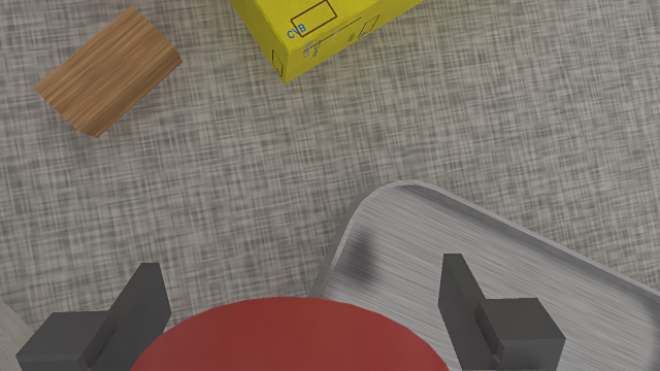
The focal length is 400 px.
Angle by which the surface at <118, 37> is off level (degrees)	0°
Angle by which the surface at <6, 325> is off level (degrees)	81°
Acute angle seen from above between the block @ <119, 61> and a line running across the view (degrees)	46°
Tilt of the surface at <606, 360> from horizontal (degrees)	0°
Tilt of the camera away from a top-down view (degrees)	9°
